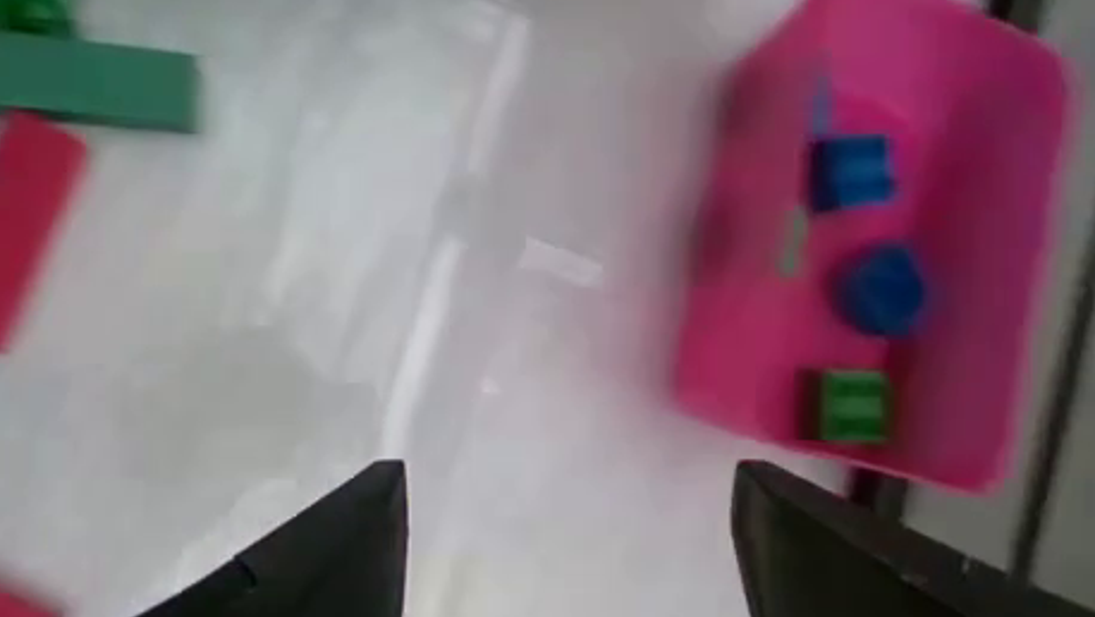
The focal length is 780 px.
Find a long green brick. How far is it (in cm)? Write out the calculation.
Pixel: (108, 84)
Edges: (75, 119), (83, 40)
Span in pixels = sqrt((83 - 75)^2 + (119 - 40)^2) = 79 px
Physical span: about 2.6 cm
Distance from the camera = focal length * physical span / span in pixels = 780 * 2.6 / 79 = 25.7 cm
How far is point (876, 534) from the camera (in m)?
0.080
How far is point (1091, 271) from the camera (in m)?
1.612
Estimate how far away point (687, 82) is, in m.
0.339
